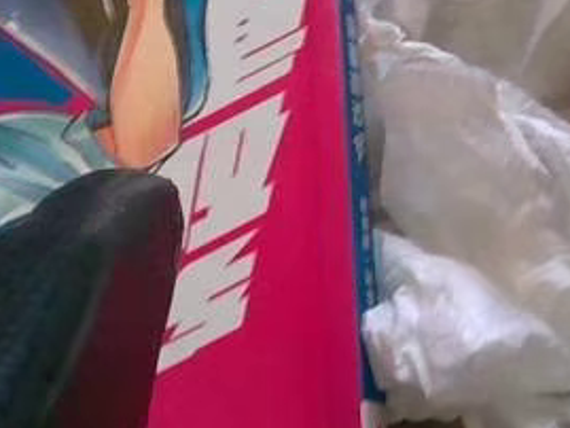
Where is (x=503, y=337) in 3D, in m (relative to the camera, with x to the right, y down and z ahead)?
(0.035, 0.020, 0.132)

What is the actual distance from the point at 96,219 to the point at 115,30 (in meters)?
0.096

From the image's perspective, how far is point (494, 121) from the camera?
14.7cm

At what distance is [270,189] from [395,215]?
0.89 inches

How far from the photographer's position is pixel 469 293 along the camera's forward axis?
5.32 inches

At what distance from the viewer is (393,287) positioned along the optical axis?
14.0 centimetres

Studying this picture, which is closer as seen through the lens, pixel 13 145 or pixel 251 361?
pixel 251 361

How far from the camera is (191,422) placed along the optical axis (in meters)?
0.140

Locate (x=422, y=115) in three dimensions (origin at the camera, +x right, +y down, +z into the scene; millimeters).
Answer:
(25, -18, 151)

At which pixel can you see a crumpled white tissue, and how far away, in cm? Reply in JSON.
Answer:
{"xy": [479, 276], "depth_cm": 13.7}

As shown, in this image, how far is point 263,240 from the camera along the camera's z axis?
0.147m

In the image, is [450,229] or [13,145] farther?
[13,145]

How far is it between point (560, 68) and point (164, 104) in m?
0.075

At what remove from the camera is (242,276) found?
14.6 centimetres

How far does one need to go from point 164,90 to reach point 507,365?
0.081 meters

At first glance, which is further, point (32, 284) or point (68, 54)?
point (68, 54)

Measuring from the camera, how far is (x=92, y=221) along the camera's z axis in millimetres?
81

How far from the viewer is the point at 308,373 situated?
0.451ft
